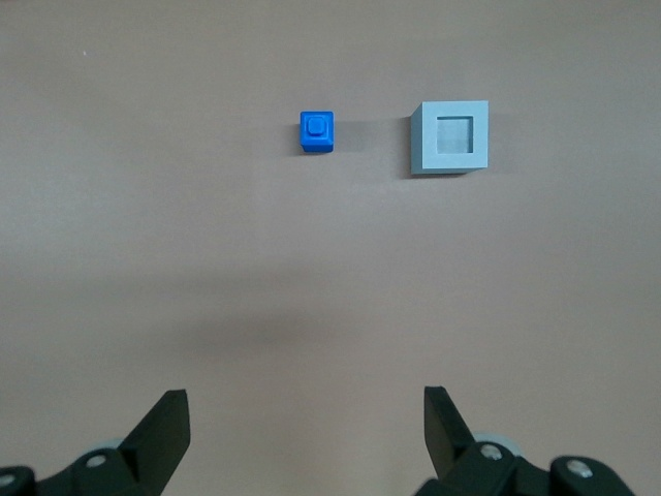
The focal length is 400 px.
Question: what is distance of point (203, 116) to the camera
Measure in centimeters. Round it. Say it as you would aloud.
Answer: sixty-two centimetres

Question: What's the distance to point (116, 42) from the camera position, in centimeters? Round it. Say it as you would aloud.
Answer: sixty-one centimetres

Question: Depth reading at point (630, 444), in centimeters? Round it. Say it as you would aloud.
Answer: sixty-seven centimetres

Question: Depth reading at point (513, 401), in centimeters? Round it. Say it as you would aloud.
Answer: sixty-six centimetres

